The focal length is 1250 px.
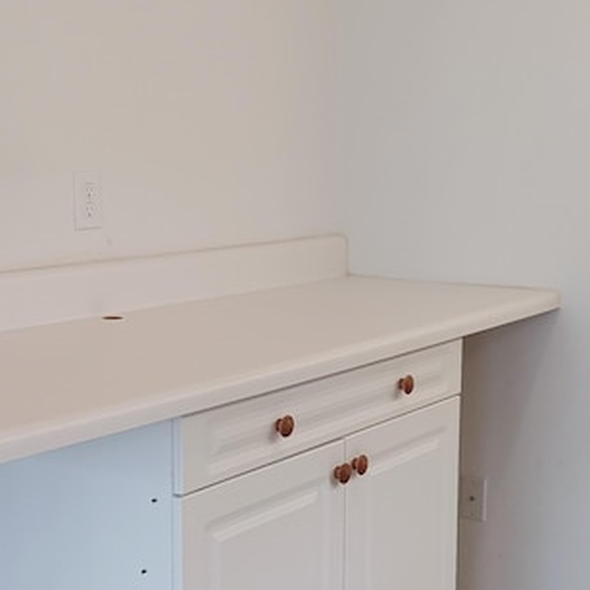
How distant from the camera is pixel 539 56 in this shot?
9.04 feet

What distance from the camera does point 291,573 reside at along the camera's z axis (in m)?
2.03

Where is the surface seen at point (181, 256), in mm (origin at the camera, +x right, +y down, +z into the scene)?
(-227, -77, 2538)

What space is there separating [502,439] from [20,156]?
1315mm

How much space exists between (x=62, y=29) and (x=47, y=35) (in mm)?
38

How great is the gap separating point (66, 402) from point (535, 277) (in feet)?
4.86

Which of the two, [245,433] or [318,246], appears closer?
[245,433]

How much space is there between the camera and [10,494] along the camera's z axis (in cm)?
192

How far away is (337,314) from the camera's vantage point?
8.01 feet

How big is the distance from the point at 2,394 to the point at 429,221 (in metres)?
1.51

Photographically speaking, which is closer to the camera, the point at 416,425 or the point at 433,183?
the point at 416,425

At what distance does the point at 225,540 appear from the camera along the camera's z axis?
1.87 m

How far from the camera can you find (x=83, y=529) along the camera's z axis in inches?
72.9

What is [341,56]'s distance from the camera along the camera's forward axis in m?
3.05

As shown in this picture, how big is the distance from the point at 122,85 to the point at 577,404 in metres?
1.22

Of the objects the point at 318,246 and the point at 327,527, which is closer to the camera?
the point at 327,527

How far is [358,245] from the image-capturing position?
3.08m

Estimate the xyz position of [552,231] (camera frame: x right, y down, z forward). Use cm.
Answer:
(57, -14, 277)

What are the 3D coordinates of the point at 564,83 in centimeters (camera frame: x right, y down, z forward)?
(59, -46, 272)

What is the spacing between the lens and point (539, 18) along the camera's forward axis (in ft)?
9.01

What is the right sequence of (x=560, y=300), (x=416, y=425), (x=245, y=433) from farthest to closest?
1. (x=560, y=300)
2. (x=416, y=425)
3. (x=245, y=433)

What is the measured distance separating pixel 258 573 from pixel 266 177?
1116mm

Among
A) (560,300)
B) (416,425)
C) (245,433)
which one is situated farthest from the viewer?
(560,300)
